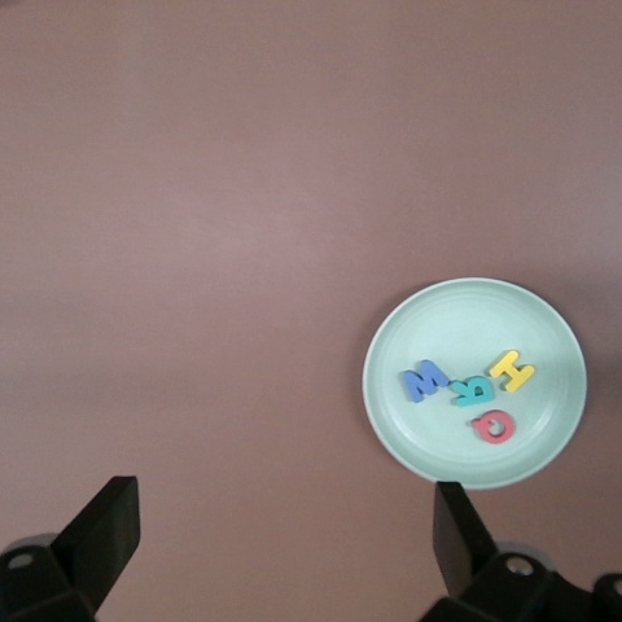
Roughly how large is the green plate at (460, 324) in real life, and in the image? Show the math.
Real size ≈ 20.0 cm
Edges: (363, 383), (586, 383)
Size in the image = 586 - 363 = 223 px
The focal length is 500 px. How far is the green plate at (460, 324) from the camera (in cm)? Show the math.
Depth = focal length × real size / size in the image = 500 × 20.0 / 223 = 44.8 cm
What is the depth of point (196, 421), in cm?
54.4
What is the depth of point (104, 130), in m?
0.527
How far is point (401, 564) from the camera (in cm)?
52.4
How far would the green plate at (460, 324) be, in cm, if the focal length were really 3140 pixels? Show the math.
Depth = focal length × real size / size in the image = 3140 × 20.0 / 223 = 281.6 cm
